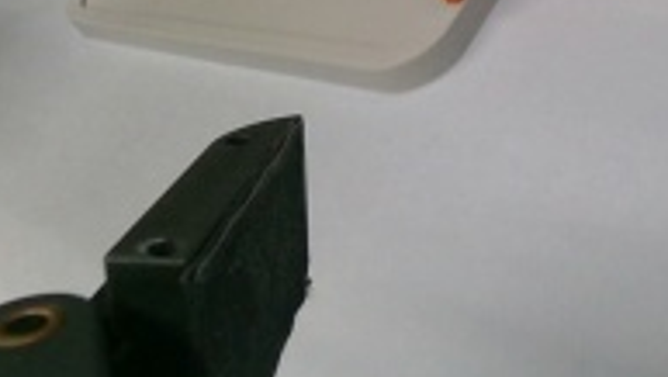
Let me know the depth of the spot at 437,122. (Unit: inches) 9.0 in
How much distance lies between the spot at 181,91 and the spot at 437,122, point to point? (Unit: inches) 5.0 in
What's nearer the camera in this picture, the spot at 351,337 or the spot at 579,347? the spot at 579,347
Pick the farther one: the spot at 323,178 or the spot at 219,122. the spot at 219,122
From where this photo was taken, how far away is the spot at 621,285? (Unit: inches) 6.6 in
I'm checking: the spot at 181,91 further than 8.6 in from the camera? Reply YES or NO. YES
